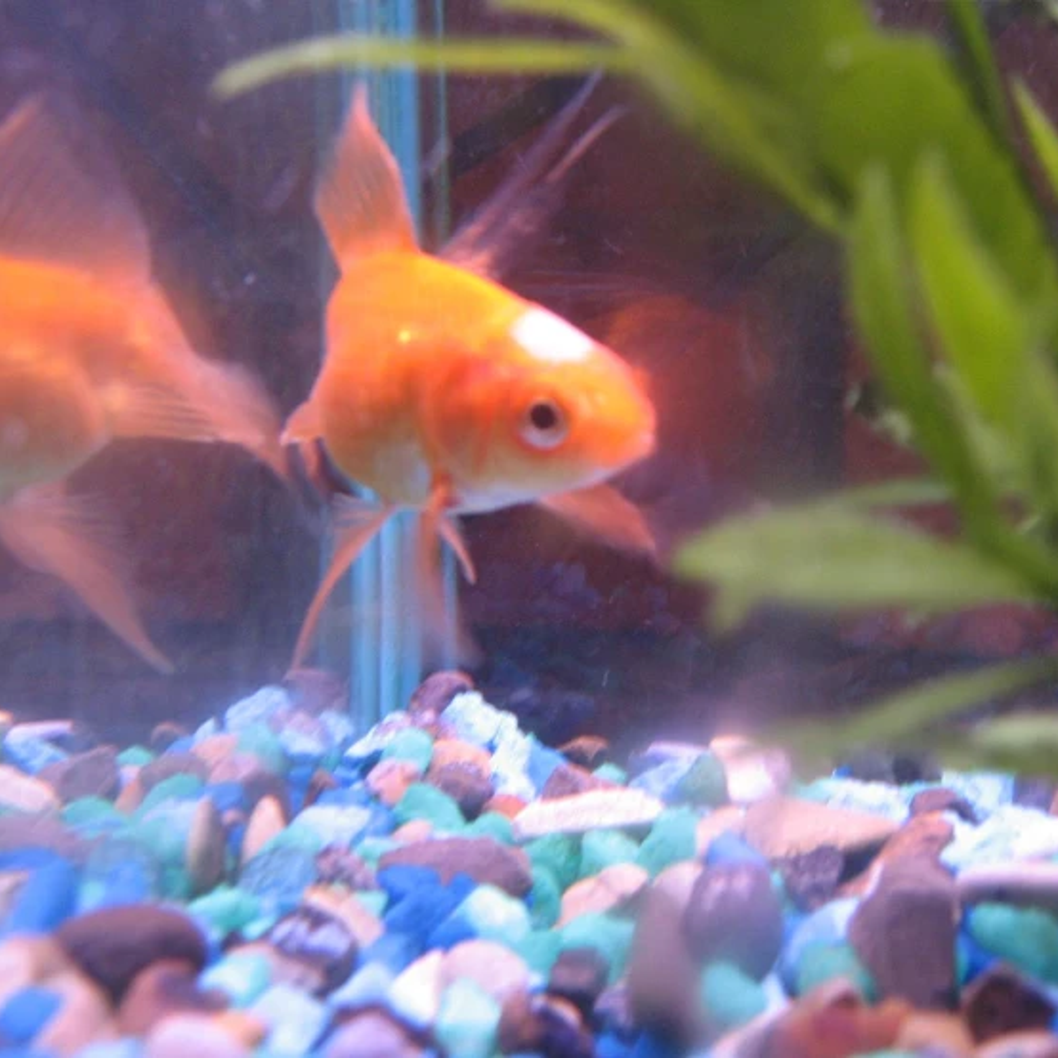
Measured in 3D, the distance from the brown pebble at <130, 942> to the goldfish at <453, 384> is 0.067 m.
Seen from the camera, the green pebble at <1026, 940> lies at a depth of 0.150 m.
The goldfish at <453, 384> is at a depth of 0.173 m.
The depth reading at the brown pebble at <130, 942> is 0.143 m.
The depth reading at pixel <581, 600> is 0.242 m.
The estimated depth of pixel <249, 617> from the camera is 0.243 m.
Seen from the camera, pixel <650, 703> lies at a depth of 0.241 m.
